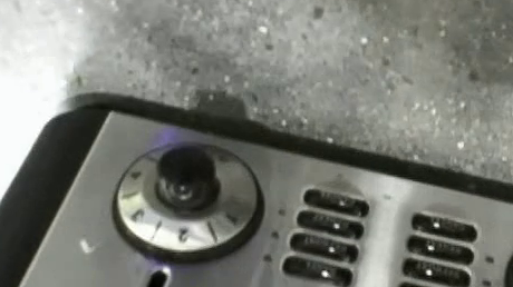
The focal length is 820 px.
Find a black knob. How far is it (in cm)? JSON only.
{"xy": [190, 185], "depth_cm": 26.3}
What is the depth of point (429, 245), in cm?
28.9
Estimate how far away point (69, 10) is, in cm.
28.2
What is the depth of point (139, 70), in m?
0.300
